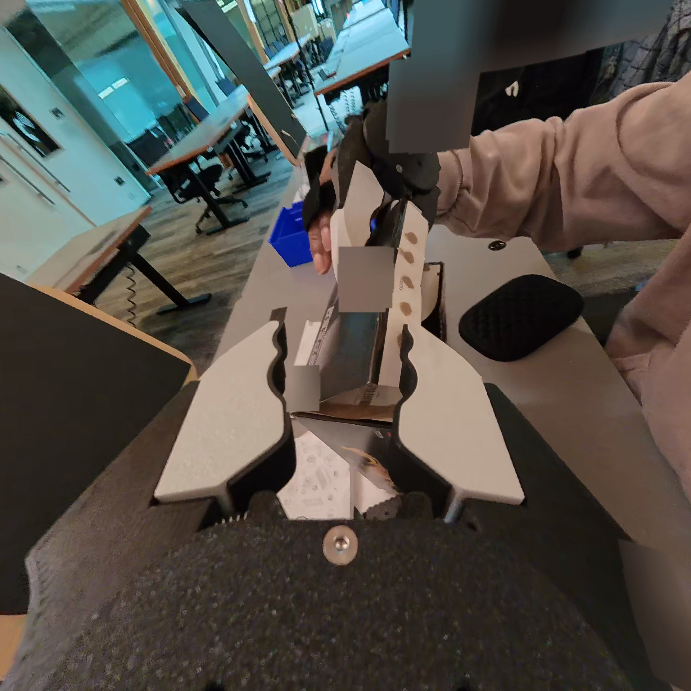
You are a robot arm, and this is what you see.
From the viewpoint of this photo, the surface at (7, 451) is 11.0 in away.
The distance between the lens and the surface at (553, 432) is 14.9 in.
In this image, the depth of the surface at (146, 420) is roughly 14.8 in.
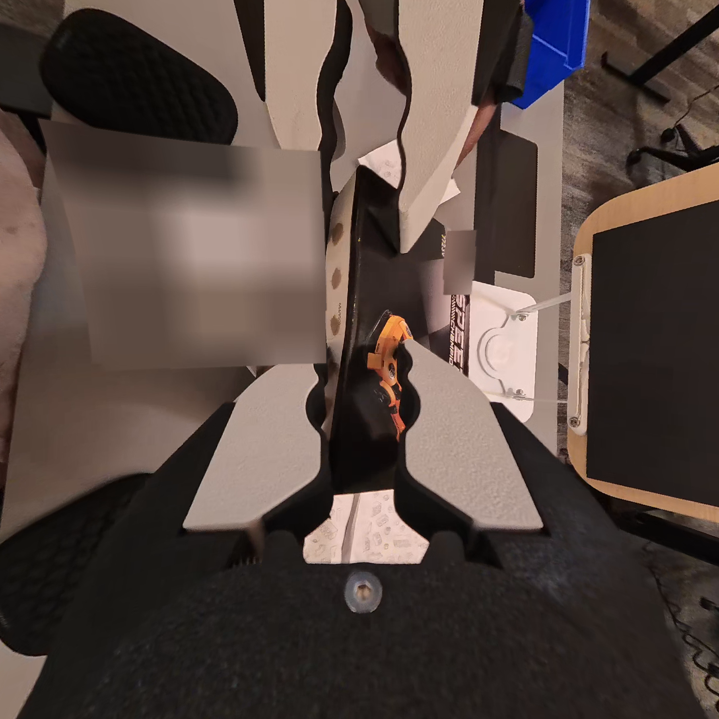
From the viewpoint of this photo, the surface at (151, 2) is 15.7 in away.
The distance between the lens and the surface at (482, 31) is 4.1 in.
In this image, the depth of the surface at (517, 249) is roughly 22.4 in.
